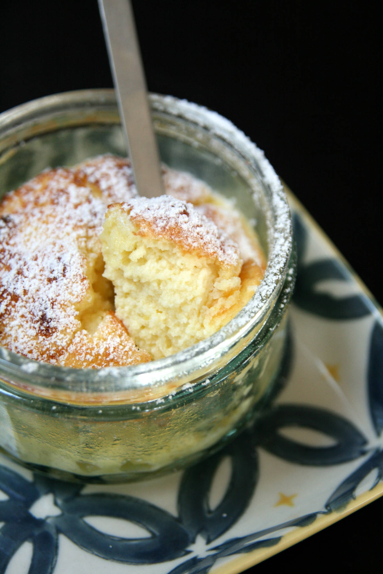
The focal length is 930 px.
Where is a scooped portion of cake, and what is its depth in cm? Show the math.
Location: (177, 269)
Opposite edges: (124, 202), (221, 325)
Size in the image = √((221 - 124)² + (325 - 202)²) = 157 px
Actual size ≈ 3.8 cm
Depth = focal length · actual size / size in the image = 930 · 3.8 / 157 = 22.5 cm
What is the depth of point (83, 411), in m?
0.213
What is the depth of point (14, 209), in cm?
25.1
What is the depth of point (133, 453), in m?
0.227
